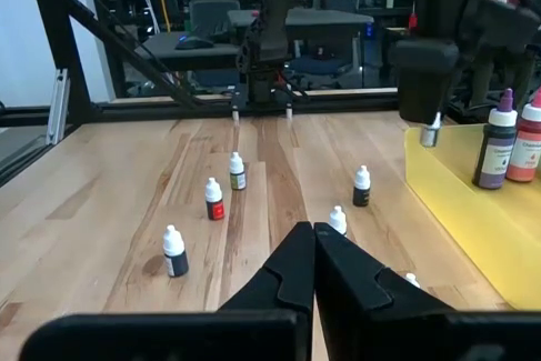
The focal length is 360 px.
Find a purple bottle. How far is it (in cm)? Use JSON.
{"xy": [499, 130], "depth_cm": 42.0}
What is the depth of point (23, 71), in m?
1.984
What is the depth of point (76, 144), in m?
0.632
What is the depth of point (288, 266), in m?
0.075
